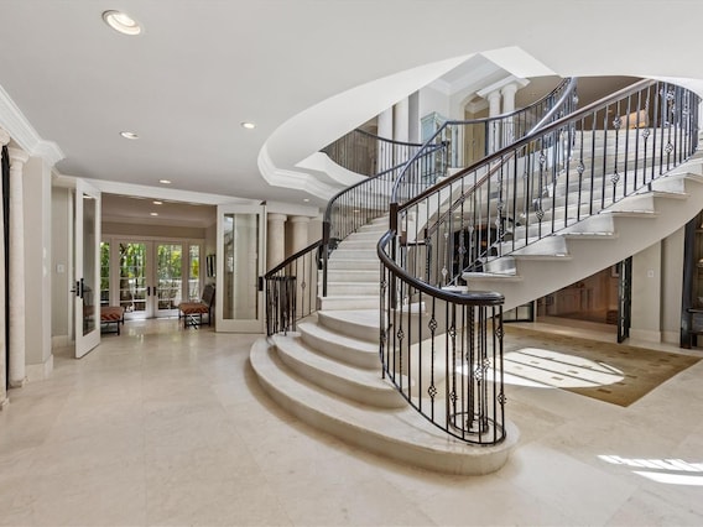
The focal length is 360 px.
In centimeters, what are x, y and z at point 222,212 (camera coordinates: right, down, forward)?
(-233, -92, 637)

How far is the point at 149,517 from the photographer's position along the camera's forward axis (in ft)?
5.88

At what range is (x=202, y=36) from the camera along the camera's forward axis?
1.94 meters

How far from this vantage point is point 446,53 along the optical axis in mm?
2108

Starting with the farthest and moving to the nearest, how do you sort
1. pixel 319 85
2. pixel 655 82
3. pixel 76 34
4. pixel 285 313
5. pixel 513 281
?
pixel 285 313
pixel 655 82
pixel 513 281
pixel 319 85
pixel 76 34

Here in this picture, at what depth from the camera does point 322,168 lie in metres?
5.52

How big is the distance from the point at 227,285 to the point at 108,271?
426 cm

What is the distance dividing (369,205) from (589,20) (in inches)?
192

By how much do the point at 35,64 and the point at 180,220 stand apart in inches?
300

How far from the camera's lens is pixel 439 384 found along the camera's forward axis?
3.37m

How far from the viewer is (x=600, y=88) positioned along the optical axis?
847 centimetres

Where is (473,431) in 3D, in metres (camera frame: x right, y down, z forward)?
(0.81, 1.11, 2.38)

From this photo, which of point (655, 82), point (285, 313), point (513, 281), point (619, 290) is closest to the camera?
point (513, 281)

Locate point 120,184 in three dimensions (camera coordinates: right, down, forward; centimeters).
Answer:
(-354, -120, 541)

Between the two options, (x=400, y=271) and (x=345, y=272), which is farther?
(x=345, y=272)

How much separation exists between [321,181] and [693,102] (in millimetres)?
4646

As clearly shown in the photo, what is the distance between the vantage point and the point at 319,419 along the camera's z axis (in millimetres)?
2706

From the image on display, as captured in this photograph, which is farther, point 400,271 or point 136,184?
point 136,184

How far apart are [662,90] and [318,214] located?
553cm

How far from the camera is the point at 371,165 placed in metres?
8.65

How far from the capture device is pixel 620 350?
543 centimetres

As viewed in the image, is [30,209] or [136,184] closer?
[30,209]

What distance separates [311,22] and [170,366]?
4084mm
